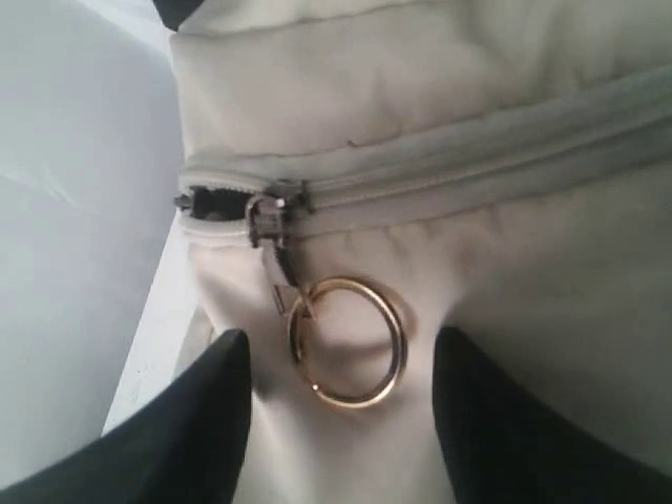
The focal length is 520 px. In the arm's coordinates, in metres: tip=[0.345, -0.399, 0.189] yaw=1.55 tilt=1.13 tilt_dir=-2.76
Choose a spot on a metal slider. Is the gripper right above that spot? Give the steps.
Metal slider: at (264, 214)
Spot straight below the gripper: (351, 370)
Gap right in the image ≈ 0.000 m
Gap up in the image ≈ 0.028 m
Image right, in the arm's axes = (cos(yaw), sin(yaw)) = (cos(1.55), sin(1.55)) = (0.021, 1.000)
Image up, in the arm's axes = (-sin(yaw), cos(yaw)) = (-1.000, 0.021)
Move = gap right · image right + gap up · image up = 0.000 · (0.021, 1.000) + 0.028 · (-1.000, 0.021) = (-0.028, 0.001) m
Target = tip + move = (0.345, -0.399) + (-0.028, 0.001) = (0.317, -0.398) m
Distance to move = √((-0.028)² + 0.001²) = 0.028 m
Lined up (within 0.02 m)? 0.028 ≥ 0.02, so no
